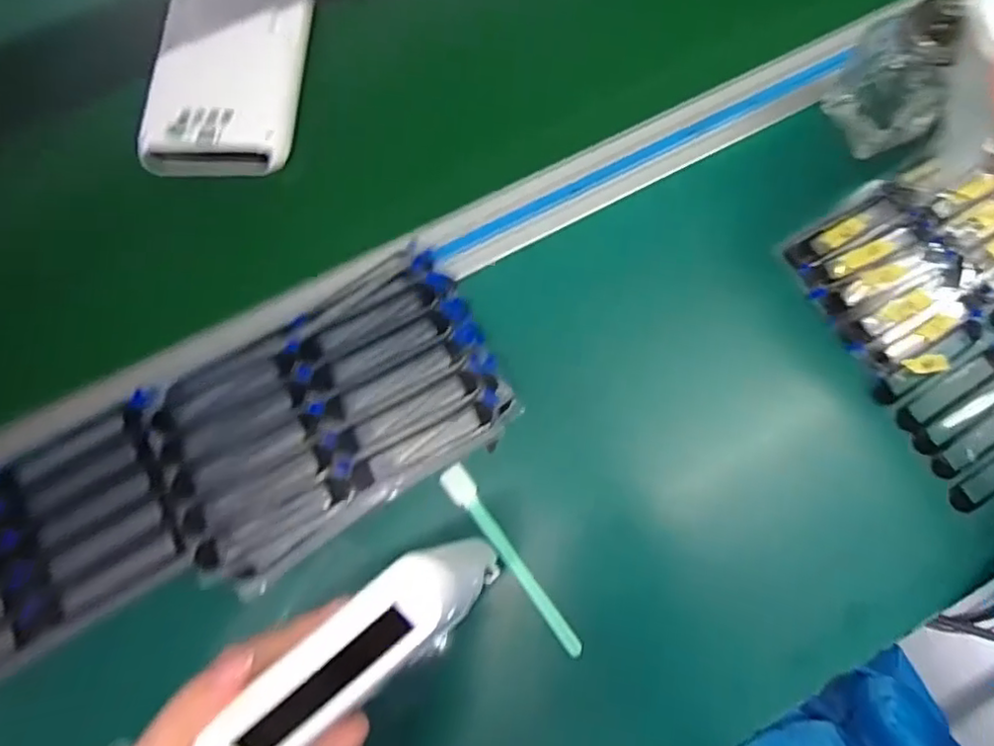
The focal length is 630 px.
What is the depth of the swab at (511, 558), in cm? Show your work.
Opposite edges: (446, 469), (582, 650)
Physical span ≈ 12.4 cm
Span in pixels = √((582 − 446)² + (650 − 469)²) = 226 px
Depth = focal length × physical span ÷ span in pixels = 630 × 12.4 ÷ 226 = 34.6 cm
